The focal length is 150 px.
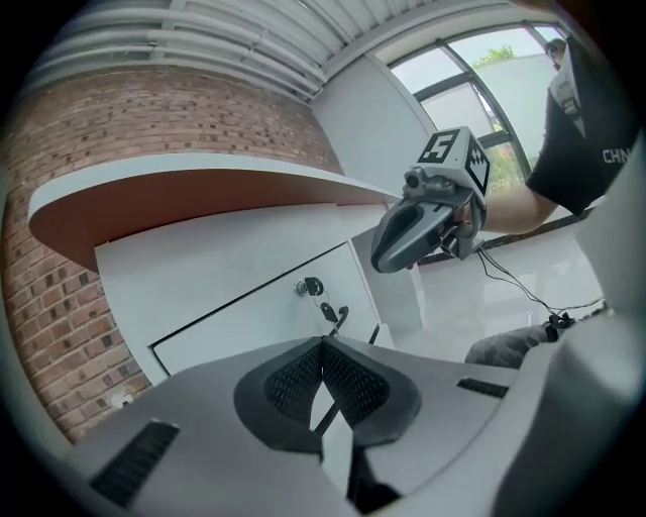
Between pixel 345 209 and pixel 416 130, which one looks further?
pixel 416 130

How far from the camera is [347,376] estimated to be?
0.077 meters

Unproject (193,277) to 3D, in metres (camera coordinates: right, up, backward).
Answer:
(-0.103, -0.015, -0.098)

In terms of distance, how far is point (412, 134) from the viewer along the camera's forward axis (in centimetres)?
124.4

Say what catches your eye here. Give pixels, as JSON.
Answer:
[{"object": "key", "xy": [310, 288]}]

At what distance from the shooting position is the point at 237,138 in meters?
0.771

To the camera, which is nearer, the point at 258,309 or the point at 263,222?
the point at 258,309

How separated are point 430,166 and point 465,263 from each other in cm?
158.0

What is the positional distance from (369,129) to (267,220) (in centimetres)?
204.8

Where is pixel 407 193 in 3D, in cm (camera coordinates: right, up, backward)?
(11.9, 9.2, -19.3)

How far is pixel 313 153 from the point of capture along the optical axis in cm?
138.0

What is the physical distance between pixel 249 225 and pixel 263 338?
0.372 ft

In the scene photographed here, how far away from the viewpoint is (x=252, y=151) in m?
0.844

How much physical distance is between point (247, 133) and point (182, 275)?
4.070 ft

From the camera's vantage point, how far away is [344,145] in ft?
5.493

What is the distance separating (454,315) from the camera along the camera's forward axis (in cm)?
69.7

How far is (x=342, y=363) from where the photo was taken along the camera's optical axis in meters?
0.082

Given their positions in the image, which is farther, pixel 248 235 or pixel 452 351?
pixel 452 351
